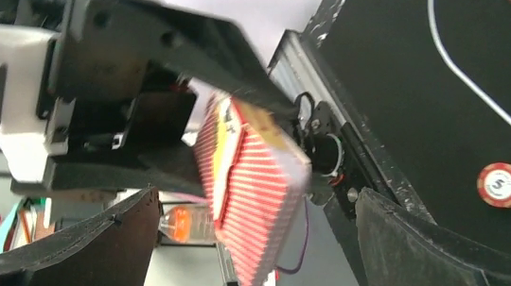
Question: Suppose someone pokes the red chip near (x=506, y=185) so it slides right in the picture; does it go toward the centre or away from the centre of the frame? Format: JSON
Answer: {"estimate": "away from the centre"}

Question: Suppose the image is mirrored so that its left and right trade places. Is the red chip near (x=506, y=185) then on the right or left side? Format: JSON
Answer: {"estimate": "left"}

